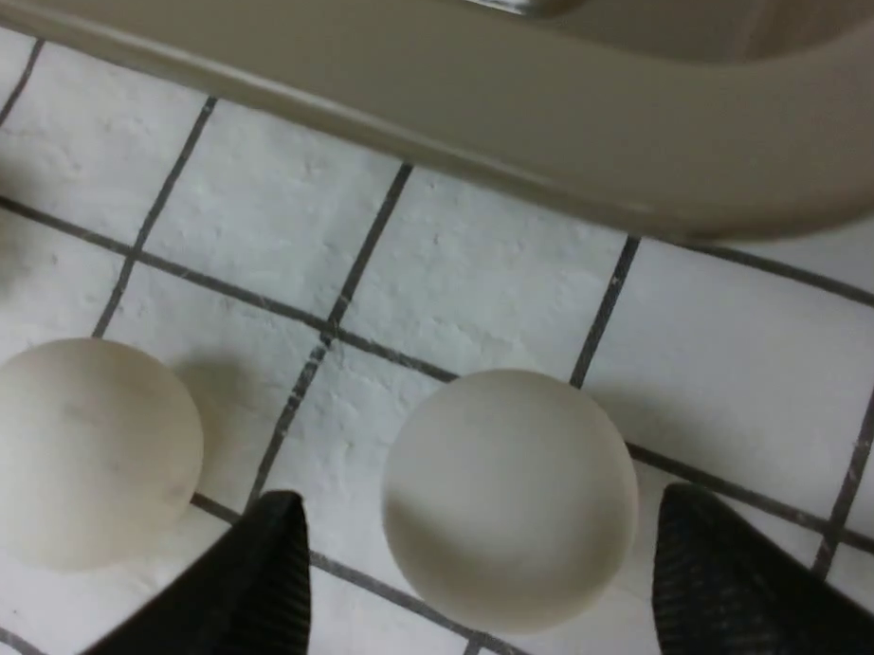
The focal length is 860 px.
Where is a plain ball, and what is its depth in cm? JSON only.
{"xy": [79, 433], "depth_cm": 13.7}
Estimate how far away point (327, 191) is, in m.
0.18
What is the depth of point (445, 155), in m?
0.07
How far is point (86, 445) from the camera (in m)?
0.14
